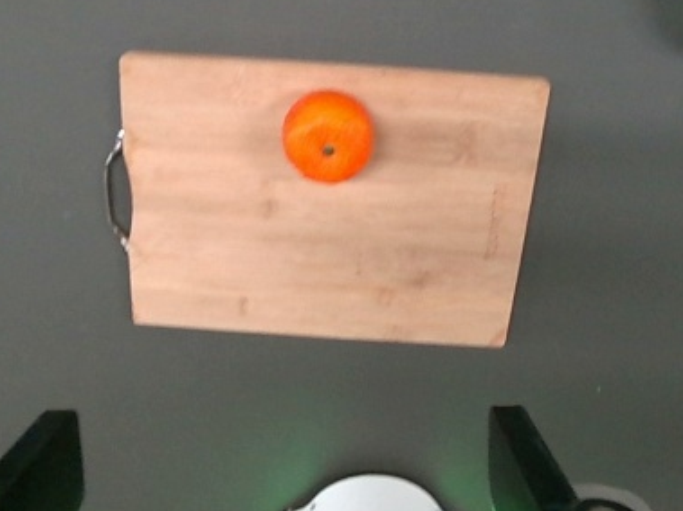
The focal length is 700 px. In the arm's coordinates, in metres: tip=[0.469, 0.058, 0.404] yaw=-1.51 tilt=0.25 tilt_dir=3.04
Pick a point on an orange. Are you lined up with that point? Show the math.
Orange: pixel (328, 128)
Spot straight below the gripper: (335, 115)
Offset right in the image ≈ -0.006 m
Offset up in the image ≈ -0.009 m
Image right, in the arm's axes = (cos(yaw), sin(yaw)) = (cos(-1.51), sin(-1.51)) = (0.061, -0.998)
Image up, in the arm's axes = (-sin(yaw), cos(yaw)) = (0.998, 0.061)
Move = offset right × image right + offset up × image up = -0.006 × (0.061, -0.998) + (-0.009) × (0.998, 0.061) = (-0.009, 0.005) m
Target = tip + move = (0.469, 0.058) + (-0.009, 0.005) = (0.460, 0.063) m
Length of the move = √((-0.009)² + 0.005²) = 0.010 m
Lined up (within 0.02 m)? 0.010 < 0.02, so yes
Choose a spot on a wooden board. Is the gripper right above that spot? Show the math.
Wooden board: pixel (404, 252)
Spot straight below the gripper: (335, 115)
Offset right in the image ≈ 0.052 m
Offset up in the image ≈ -0.130 m
Image right, in the arm's axes = (cos(yaw), sin(yaw)) = (cos(-1.51), sin(-1.51)) = (0.061, -0.998)
Image up, in the arm's axes = (-sin(yaw), cos(yaw)) = (0.998, 0.061)
Move = offset right × image right + offset up × image up = 0.052 × (0.061, -0.998) + (-0.130) × (0.998, 0.061) = (-0.127, -0.060) m
Target = tip + move = (0.469, 0.058) + (-0.127, -0.060) = (0.342, -0.002) m
Length of the move = √((-0.127)² + (-0.060)²) = 0.140 m
Lined up (within 0.02 m)? 0.140 ≥ 0.02, so no
